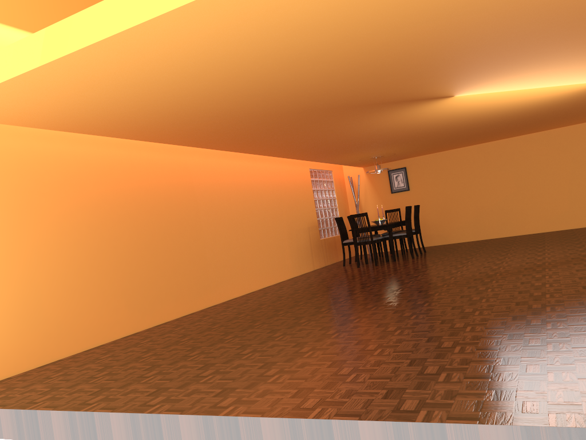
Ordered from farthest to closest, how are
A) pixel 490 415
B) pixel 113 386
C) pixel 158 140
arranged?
pixel 158 140
pixel 113 386
pixel 490 415

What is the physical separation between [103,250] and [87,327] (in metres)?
0.68

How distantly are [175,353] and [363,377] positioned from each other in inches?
64.9

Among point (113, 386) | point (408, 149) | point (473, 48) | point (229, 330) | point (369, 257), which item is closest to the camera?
point (113, 386)

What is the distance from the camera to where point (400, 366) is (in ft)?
7.94

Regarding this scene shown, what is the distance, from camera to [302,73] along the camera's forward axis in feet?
10.8

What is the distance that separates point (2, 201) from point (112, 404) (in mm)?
2019

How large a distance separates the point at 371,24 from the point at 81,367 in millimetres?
2929

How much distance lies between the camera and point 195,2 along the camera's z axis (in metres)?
2.09

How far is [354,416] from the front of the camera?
1905 millimetres

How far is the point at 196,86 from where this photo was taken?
10.5ft

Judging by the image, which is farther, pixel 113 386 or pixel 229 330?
pixel 229 330

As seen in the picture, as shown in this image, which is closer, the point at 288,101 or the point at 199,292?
the point at 288,101

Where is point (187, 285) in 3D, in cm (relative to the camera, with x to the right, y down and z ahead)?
(-114, 71, 546)

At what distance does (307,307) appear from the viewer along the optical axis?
464 centimetres

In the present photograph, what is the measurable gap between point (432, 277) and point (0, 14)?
4571 millimetres

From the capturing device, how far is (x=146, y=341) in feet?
13.8

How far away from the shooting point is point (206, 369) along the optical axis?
2.96 metres

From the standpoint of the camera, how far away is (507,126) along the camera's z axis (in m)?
7.41

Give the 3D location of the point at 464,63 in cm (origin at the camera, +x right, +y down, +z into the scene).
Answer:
(124, -113, 367)

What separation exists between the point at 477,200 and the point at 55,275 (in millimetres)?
7382

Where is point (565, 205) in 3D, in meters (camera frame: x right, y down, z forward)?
(4.61, -0.24, 8.57)

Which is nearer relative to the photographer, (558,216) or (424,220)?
(558,216)
